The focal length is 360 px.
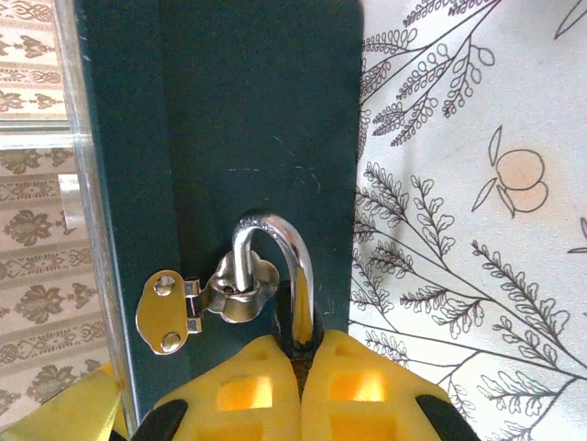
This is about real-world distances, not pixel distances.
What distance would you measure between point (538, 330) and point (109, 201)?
0.314 feet

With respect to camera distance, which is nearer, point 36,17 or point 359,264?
point 359,264

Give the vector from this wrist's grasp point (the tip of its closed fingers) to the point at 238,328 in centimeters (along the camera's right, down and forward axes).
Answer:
(-1.8, -0.4, 1.1)

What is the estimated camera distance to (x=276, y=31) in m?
0.089

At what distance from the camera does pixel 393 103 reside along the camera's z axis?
101 millimetres

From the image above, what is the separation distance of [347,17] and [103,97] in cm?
6.9

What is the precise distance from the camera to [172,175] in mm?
82

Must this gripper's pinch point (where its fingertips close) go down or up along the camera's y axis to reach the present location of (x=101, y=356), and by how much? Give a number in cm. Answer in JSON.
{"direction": "down", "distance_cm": 21.6}

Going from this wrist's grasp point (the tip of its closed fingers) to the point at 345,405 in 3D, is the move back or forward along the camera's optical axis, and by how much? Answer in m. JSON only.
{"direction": "back", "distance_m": 0.032}

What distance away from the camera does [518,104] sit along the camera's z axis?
7.3cm

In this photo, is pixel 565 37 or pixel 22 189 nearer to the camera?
pixel 565 37

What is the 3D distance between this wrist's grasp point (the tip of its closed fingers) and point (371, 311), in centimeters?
3.7

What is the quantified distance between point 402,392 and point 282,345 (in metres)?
0.030

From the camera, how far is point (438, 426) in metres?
0.055

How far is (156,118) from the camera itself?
0.077 m

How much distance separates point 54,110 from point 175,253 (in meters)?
0.749

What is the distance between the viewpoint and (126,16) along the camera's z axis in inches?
2.76

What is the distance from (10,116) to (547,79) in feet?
2.715

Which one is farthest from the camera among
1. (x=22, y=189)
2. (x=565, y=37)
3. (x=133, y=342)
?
(x=22, y=189)

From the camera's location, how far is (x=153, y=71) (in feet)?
0.245

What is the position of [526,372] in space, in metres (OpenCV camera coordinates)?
(0.052, 0.034, 0.080)

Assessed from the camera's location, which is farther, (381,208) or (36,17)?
(36,17)

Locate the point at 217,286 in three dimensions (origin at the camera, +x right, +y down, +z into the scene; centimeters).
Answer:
(-2.0, 1.7, 9.3)

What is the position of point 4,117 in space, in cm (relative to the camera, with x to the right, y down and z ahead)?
(-53.1, -18.7, 64.3)

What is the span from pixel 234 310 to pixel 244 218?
0.089 feet

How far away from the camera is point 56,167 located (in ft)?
2.292

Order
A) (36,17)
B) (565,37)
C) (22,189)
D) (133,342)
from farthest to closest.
(22,189)
(36,17)
(133,342)
(565,37)
